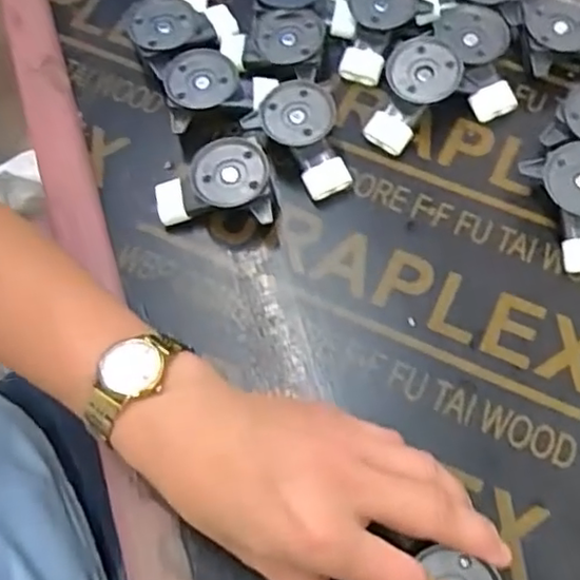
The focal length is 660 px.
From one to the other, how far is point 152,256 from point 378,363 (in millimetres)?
142

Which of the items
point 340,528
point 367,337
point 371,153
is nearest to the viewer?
point 340,528

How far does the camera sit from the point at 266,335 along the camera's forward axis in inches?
14.07

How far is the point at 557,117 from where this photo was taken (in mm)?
369

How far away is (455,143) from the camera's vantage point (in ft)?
1.291

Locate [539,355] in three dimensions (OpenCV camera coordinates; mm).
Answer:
(131, 35, 343)

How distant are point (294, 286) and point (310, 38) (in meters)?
0.156

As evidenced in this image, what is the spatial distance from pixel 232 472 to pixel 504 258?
0.195 meters

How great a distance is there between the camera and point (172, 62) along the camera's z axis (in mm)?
397

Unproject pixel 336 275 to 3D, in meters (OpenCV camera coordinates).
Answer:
(0.026, -0.008, 0.368)

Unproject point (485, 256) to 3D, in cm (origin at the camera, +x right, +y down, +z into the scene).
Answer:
(11.0, -1.9, 36.5)

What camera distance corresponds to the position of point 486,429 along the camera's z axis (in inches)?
13.05

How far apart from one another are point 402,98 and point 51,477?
0.344m

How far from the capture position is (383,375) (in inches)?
13.57

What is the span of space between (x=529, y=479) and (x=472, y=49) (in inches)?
9.68

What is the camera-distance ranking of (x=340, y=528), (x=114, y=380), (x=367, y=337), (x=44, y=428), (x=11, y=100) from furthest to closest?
(x=11, y=100)
(x=44, y=428)
(x=367, y=337)
(x=114, y=380)
(x=340, y=528)

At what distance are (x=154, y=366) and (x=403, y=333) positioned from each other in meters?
0.136

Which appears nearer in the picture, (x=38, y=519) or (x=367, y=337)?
(x=367, y=337)

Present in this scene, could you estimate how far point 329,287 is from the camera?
366 millimetres

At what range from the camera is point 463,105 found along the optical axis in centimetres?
39.3

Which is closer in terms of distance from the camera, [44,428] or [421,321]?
[421,321]

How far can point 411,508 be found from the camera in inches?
10.51
